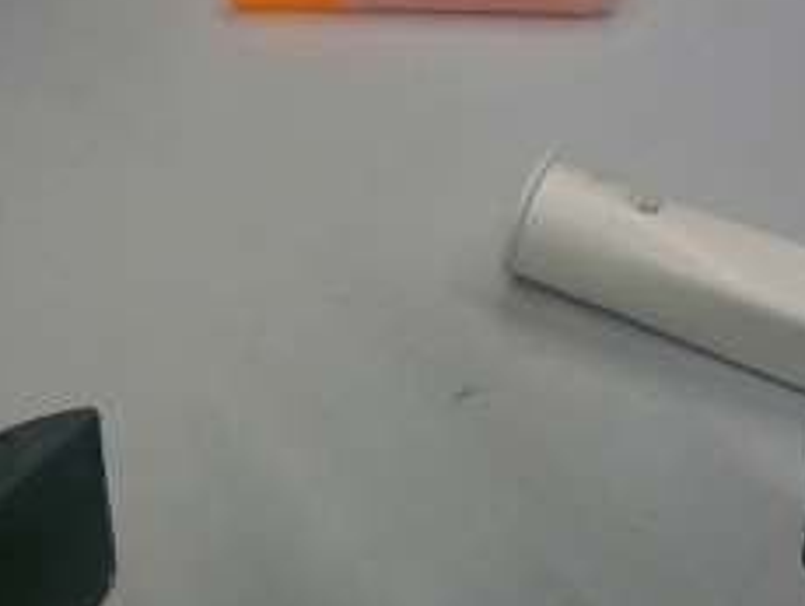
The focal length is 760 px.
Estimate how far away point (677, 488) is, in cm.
14.1
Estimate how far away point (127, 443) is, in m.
0.154
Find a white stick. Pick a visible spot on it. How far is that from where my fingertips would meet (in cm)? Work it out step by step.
Where the fingertips would meet: pixel (450, 449), depth ~ 11.2 cm
White stick: pixel (757, 303), depth ~ 13.8 cm
Forward = object depth - fingertip depth = 13.8 - 11.2 = 2.6 cm
Right of the fingertips ~ 5.8 cm
Down from the fingertips ~ -2.5 cm
Total distance = sqrt(forward**2 + right**2 + down**2) = sqrt(2.6**2 + 5.8**2 + (-2.5)**2) = 6.8 cm
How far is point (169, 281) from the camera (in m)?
0.176
